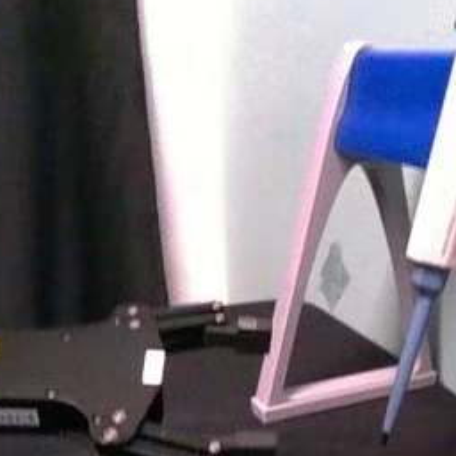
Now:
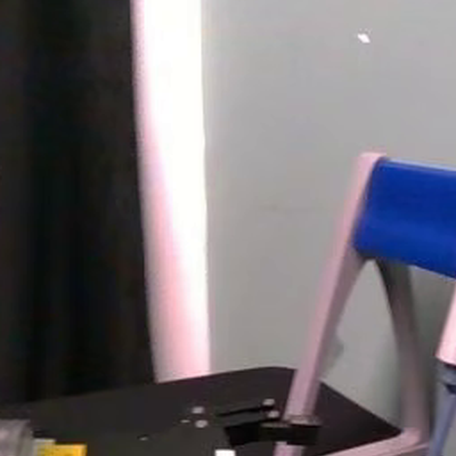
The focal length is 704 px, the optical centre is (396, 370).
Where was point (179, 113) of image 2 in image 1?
[186, 36]
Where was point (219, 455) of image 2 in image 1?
[149, 357]
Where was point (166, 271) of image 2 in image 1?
[179, 205]
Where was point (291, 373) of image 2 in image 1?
hidden
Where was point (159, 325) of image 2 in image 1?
[174, 261]
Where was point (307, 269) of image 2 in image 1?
hidden
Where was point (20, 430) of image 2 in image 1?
out of view
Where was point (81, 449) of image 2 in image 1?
out of view
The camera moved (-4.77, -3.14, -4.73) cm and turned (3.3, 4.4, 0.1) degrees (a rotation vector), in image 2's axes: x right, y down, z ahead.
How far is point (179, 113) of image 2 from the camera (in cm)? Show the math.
Same point in image 1: (186, 36)
Lens distortion: small
With the camera's turn undone = (186, 36) rotated by (-3.3, -4.4, -0.1) degrees = (131, 77)
Disparity in x = 131 - 179 = -48 px
Pixels from centre = 131 - 396 = -265 px
Depth = (focal length * move right - pixels from centre * move ahead) / disparity = (704 * (-4.77) - (-265) * (-4.73)) / (-48) = (-3358.08 - 1253.45) / (-48) = -4611.53 / (-48) = 96.1 cm
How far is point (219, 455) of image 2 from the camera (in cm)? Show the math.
Same point in image 1: (149, 357)
Lens distortion: small
With the camera's turn undone = (149, 357) rotated by (-3.3, -4.4, -0.1) degrees = (86, 398)
Disparity in x = 86 - 219 = -133 px
Pixels from centre = 86 - 396 = -310 px
Depth = (focal length * move right - pixels from centre * move ahead) / disparity = (704 * (-4.77) - (-310) * (-4.73)) / (-133) = (-3358.08 - 1466.3) / (-133) = -4824.38 / (-133) = 36.3 cm
